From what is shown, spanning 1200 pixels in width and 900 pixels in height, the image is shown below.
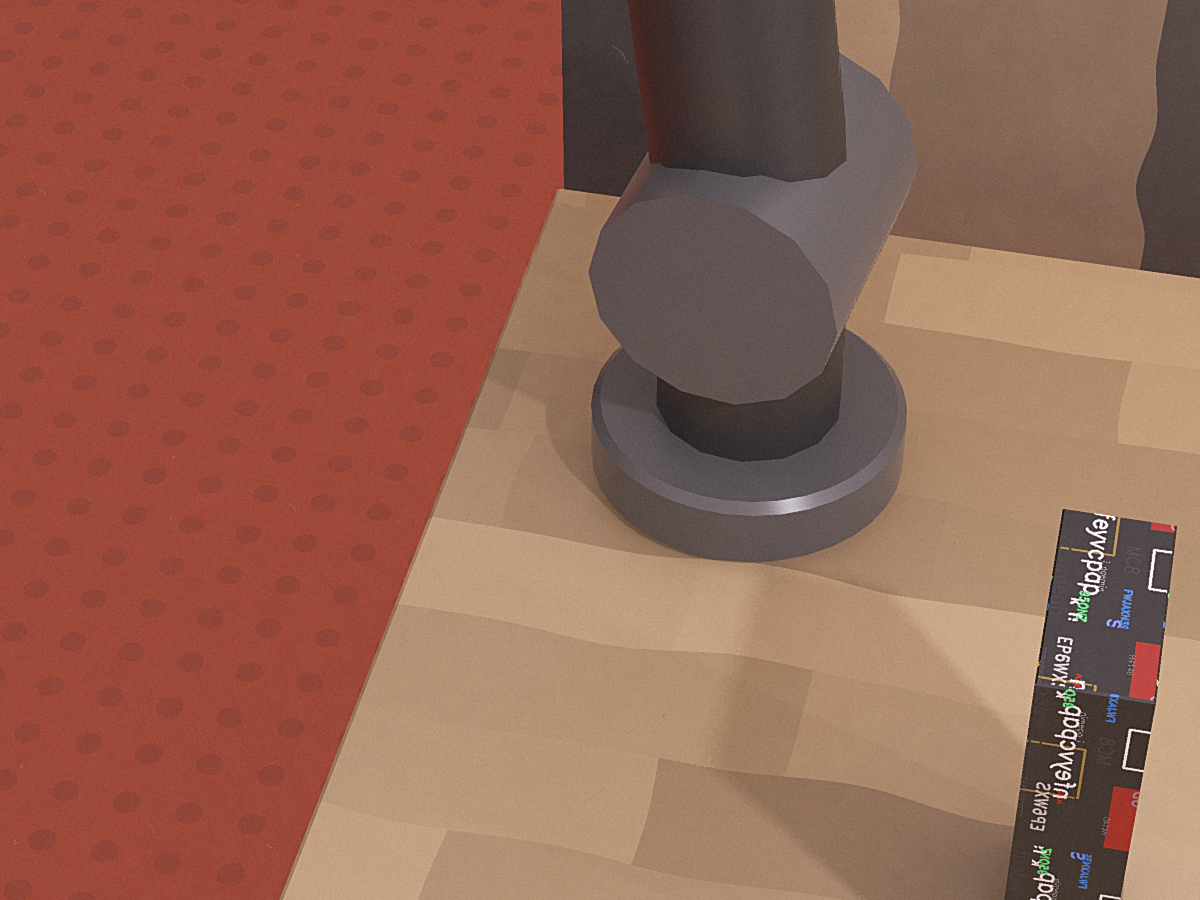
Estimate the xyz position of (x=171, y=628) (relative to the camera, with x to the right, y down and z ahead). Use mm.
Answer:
(-348, 145, 2431)

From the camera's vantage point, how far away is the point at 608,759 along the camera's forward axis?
1.183 meters

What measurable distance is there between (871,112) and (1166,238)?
299 millimetres

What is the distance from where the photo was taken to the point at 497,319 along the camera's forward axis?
2713 mm

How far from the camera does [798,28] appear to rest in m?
1.125

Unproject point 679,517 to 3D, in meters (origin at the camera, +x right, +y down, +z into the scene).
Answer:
(0.033, 0.028, 1.250)

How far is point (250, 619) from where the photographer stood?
243.9 cm

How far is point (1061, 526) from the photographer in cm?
102.6

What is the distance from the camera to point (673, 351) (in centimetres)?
120.5

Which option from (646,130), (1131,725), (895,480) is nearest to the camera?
(1131,725)

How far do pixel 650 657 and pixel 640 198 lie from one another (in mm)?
192

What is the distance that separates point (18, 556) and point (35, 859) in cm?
32.8

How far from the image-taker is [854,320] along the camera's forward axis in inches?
54.22

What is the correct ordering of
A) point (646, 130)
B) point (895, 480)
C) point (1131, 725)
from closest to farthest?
point (1131, 725), point (646, 130), point (895, 480)

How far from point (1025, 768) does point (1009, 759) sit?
7.21 inches

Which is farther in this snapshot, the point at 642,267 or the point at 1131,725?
the point at 642,267

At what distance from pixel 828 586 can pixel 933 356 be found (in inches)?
6.15

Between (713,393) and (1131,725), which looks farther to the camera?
(713,393)

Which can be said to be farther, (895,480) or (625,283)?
(895,480)

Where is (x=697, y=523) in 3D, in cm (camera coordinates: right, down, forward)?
(4.1, 3.1, 124.8)

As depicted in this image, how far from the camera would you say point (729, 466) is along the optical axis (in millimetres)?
1255

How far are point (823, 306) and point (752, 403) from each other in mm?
86

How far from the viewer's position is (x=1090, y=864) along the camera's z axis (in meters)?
1.025
